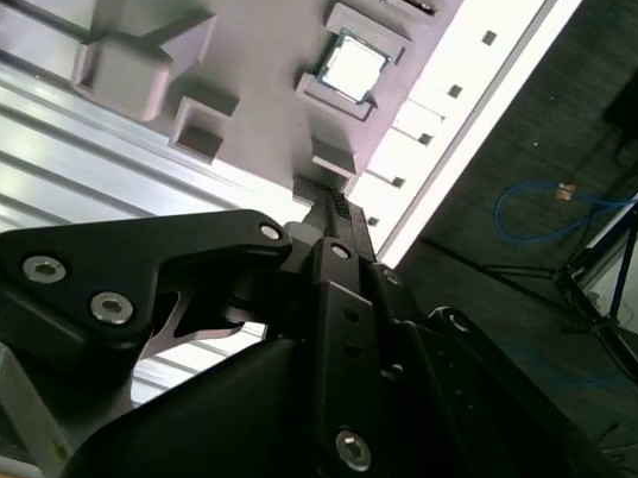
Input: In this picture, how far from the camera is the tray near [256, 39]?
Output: The distance between the camera and the tray near [256, 39] comes out to 12.6 in.
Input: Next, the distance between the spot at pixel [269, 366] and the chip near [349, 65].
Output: Taking depth into account, the spot at pixel [269, 366] and the chip near [349, 65] are 10.8 in apart.
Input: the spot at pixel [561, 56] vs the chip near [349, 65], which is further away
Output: Comparing the spot at pixel [561, 56] with the chip near [349, 65], the object at greater depth is the spot at pixel [561, 56].
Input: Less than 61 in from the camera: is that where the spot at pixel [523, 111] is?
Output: yes
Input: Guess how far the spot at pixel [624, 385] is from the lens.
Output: The estimated depth of the spot at pixel [624, 385] from the camera is 67.8 in.
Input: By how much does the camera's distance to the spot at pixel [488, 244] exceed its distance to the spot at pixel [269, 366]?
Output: In this image, the spot at pixel [488, 244] is behind the spot at pixel [269, 366] by roughly 52.5 in.
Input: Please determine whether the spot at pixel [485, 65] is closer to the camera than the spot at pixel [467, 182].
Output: yes
